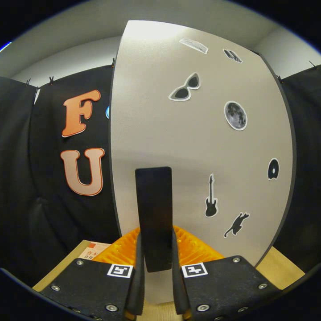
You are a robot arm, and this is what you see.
Tell me how much more distant the spot at pixel [64, 129] is than the spot at pixel [161, 96].
57.0 cm

From where this photo was taken, how far away is the spot at pixel [54, 177]?
74.0 cm

Could you estimate how far the spot at pixel [36, 199] is from the camera?
69.9 cm

